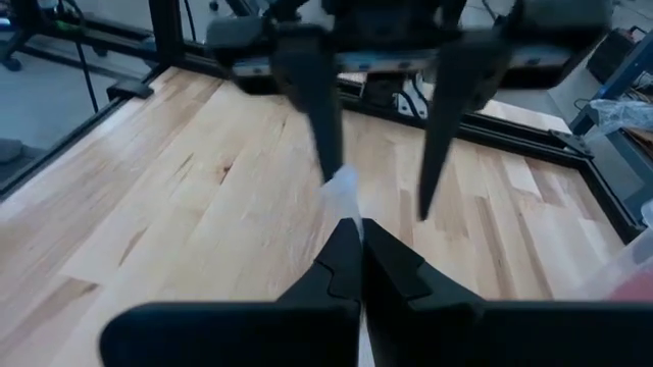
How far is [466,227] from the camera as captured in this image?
414 mm

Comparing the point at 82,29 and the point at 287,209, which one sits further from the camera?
the point at 82,29

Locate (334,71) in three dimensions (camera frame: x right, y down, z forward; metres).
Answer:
(0.004, -0.052, 0.156)

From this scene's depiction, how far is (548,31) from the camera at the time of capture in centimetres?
13.9

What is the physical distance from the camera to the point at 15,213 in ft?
1.029

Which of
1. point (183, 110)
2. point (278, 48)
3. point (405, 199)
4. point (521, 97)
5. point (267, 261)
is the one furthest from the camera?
point (521, 97)

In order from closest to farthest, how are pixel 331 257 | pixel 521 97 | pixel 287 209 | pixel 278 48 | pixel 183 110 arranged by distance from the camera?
pixel 331 257 < pixel 278 48 < pixel 287 209 < pixel 183 110 < pixel 521 97

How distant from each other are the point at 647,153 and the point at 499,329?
1839mm

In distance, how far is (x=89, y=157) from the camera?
0.382 metres

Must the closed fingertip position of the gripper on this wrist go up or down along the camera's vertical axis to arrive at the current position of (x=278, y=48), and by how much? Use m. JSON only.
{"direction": "up", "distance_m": 0.082}

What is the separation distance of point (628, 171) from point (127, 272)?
181.8cm

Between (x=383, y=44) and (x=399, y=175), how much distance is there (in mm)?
322

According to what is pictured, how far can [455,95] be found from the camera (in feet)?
0.467

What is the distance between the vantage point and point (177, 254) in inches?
12.40

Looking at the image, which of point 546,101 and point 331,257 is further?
point 546,101

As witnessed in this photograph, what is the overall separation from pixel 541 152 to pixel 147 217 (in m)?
0.604

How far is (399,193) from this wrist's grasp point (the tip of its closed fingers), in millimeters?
341

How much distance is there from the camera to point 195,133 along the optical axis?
0.448 meters

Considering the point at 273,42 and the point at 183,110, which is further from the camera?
the point at 183,110

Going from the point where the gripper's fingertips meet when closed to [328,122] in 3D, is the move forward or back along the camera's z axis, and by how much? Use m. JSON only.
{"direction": "forward", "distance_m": 0.045}

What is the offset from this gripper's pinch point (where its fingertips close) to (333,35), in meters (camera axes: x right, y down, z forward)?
(-0.007, -0.089, 0.048)

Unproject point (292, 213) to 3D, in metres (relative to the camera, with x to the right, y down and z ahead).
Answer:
(-0.037, 0.036, 0.378)

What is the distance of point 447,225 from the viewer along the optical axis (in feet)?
1.349

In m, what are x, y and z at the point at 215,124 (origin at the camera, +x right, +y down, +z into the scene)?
(-0.156, -0.082, 0.469)

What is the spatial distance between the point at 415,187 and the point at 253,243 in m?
0.236

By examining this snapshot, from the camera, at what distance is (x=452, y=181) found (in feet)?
1.559

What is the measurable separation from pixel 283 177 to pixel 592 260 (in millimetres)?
406
